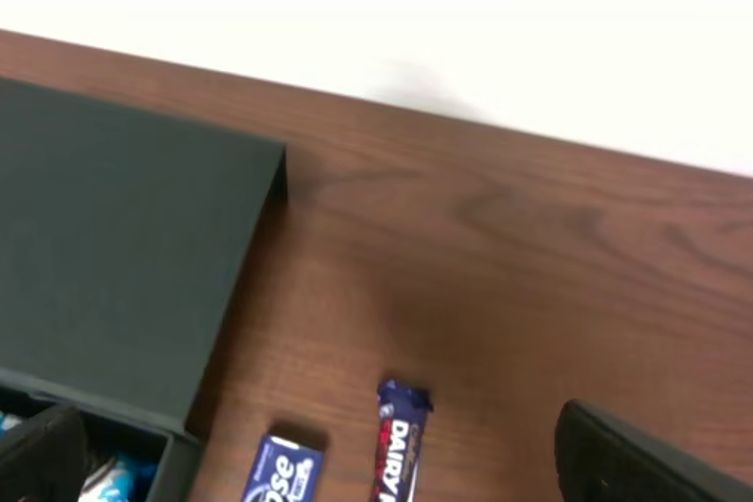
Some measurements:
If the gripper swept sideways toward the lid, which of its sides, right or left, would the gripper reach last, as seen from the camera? left
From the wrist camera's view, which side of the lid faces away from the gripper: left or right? left
